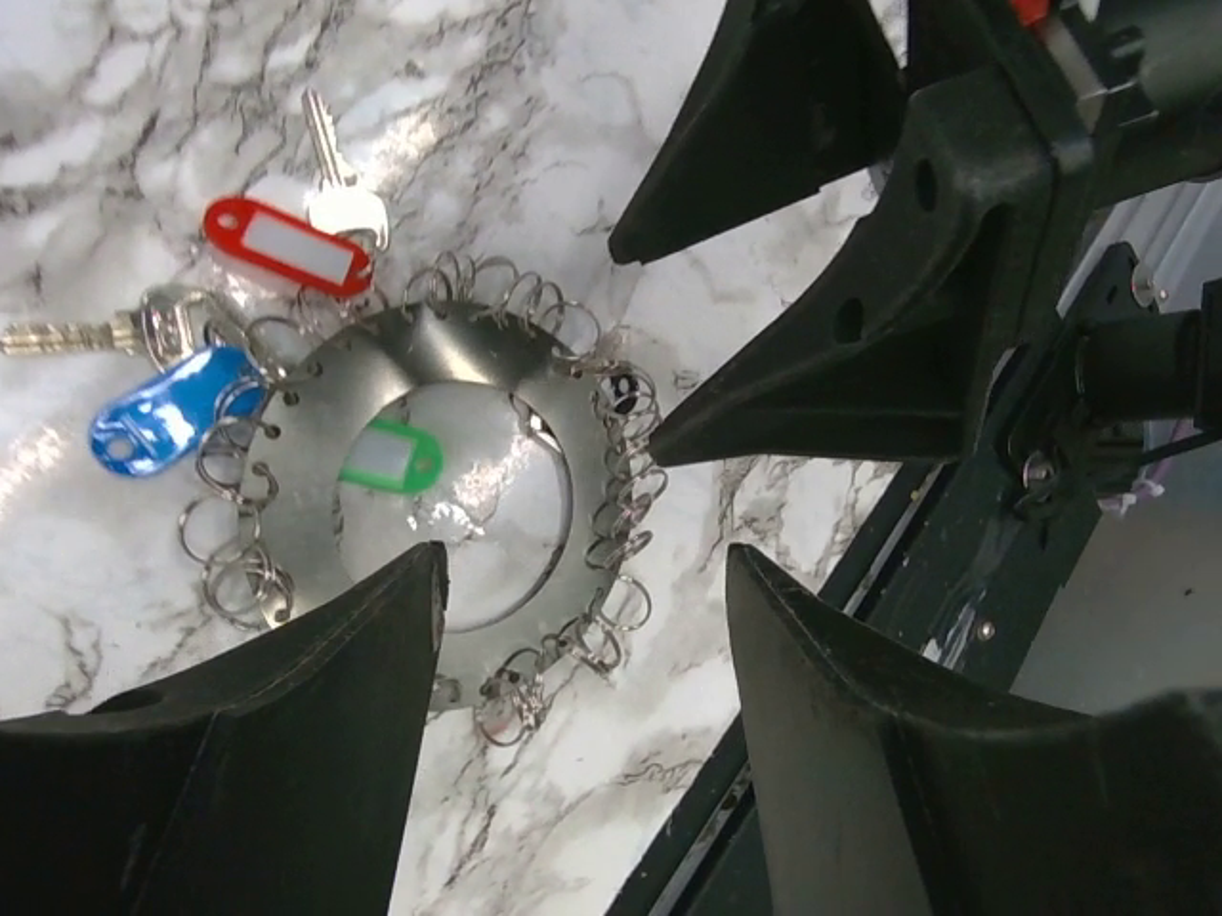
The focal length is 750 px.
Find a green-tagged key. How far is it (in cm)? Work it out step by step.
Position in the image: (396, 458)
Opposite edges: (354, 447), (440, 470)
Apparent span = sqrt((440 - 354)^2 + (470 - 447)^2) = 89 px
Physical span: about 2.9 cm
Depth = focal length * physical span / apparent span = 750 * 2.9 / 89 = 24.4 cm
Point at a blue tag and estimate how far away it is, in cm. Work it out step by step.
Position in the image: (155, 424)
Opposite edges: (154, 379), (195, 447)
Apparent span = sqrt((195 - 154)^2 + (447 - 379)^2) = 79 px
Physical span: about 2.2 cm
Depth = focal length * physical span / apparent span = 750 * 2.2 / 79 = 20.9 cm
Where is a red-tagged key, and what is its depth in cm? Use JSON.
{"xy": [243, 228], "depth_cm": 22.0}
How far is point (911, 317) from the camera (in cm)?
13.2
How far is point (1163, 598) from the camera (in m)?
0.54
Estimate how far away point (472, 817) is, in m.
0.27
